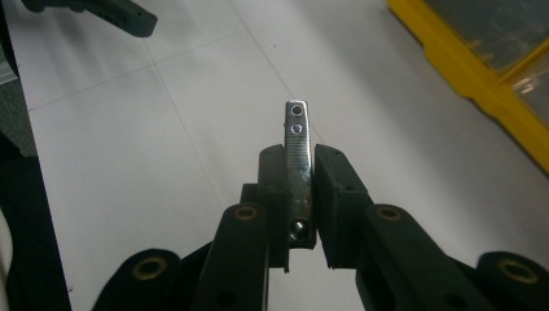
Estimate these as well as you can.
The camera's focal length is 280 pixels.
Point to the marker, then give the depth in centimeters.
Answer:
No marker visible.
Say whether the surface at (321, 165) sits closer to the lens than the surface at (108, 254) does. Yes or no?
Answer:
Yes.
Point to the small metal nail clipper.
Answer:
(297, 152)
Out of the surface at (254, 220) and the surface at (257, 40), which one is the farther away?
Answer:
The surface at (257, 40).
